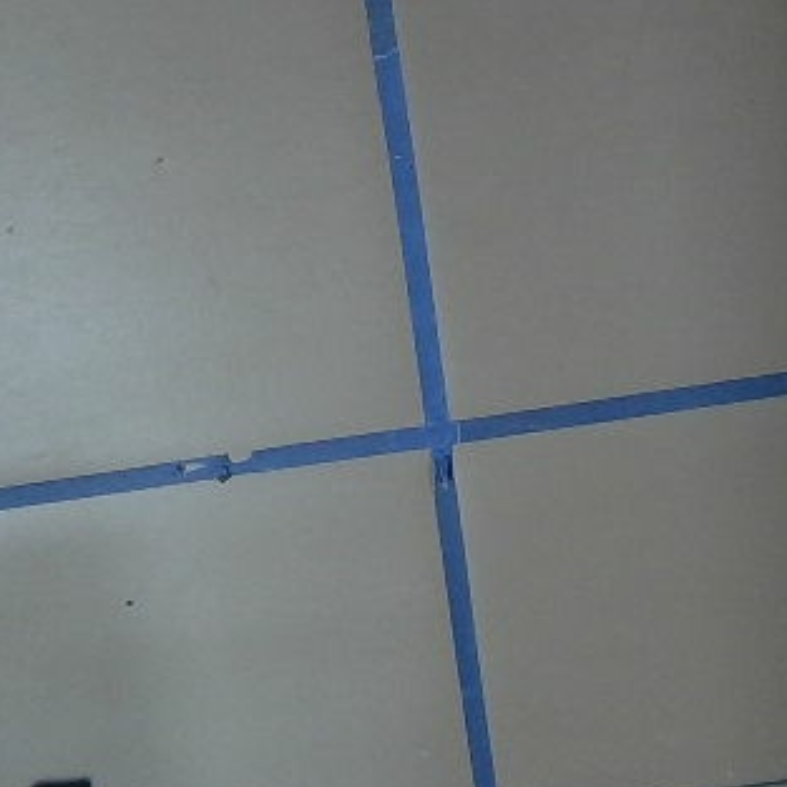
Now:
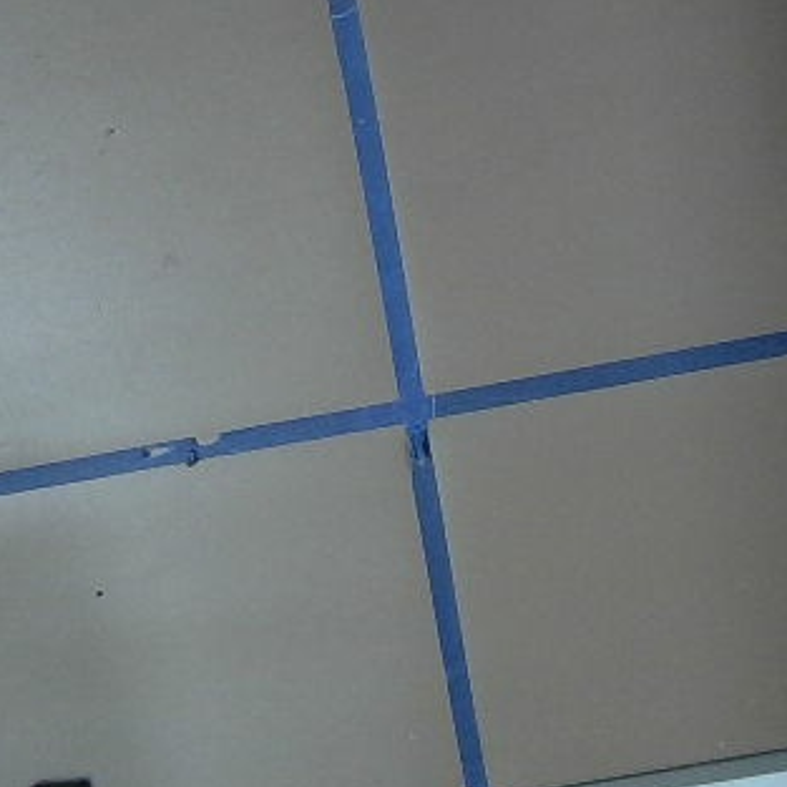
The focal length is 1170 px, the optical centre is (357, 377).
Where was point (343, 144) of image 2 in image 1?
[380, 178]
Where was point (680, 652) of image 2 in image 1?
[691, 680]
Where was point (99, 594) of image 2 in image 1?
[129, 603]
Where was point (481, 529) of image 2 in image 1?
[501, 552]
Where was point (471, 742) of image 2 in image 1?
[484, 762]
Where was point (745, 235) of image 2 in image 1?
[763, 276]
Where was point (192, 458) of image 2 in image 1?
[224, 475]
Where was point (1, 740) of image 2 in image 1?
[28, 743]
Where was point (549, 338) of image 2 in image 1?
[572, 369]
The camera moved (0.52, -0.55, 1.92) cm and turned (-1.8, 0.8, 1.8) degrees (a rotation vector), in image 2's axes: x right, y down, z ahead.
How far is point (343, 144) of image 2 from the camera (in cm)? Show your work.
In image 1: (380, 178)
Lens distortion: small
Without the rotation = (380, 178) rotated by (1.8, -0.8, -1.8) degrees = (357, 140)
Parallax in x = 357 - 343 = 14 px
Pixels from centre = 357 - 357 = 0 px
Depth = (focal length * move right - pixels from centre * move ahead) / parallax = (1170 * 0.52 - 0 * 1.92) / 14 = (608.4 - 0) / 14 = 608.4 / 14 = 43.5 cm
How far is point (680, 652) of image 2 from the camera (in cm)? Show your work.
In image 1: (691, 680)
Lens distortion: small
Without the rotation = (691, 680) rotated by (1.8, -0.8, -1.8) degrees = (680, 630)
Parallax in y = 630 - 652 = -22 px
Pixels from centre = 630 - 377 = 253 px
Depth = (focal length * move down - pixels from centre * move ahead) / parallax = (1170 * (-0.55) - 253 * 1.92) / (-22) = (-643.5 - 485.76) / (-22) = -1129.26 / (-22) = 51.3 cm
